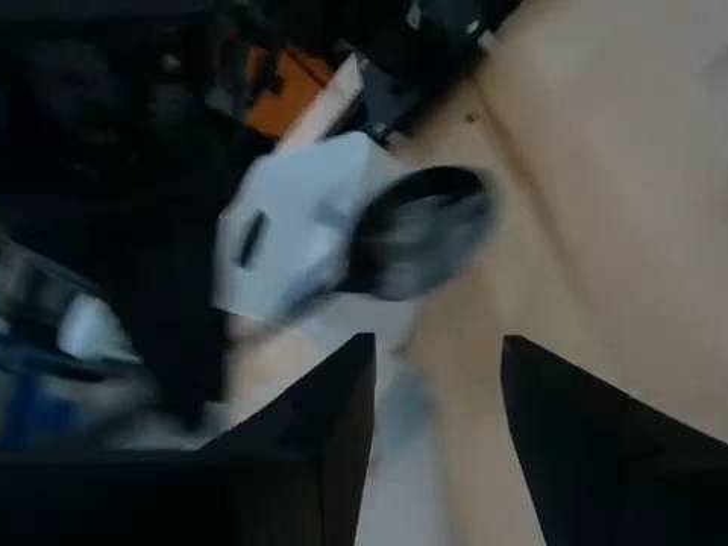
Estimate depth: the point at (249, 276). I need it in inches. The point at (249, 276) sits about 17.4 inches away.
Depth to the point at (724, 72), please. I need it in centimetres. About 21.2 centimetres.
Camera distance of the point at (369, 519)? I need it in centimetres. That's 30.9 centimetres.
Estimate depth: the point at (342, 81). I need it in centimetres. Depth: 52.8 centimetres.
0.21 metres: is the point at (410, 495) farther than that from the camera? Yes.
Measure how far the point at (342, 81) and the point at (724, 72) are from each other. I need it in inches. That's roughly 15.1 inches.
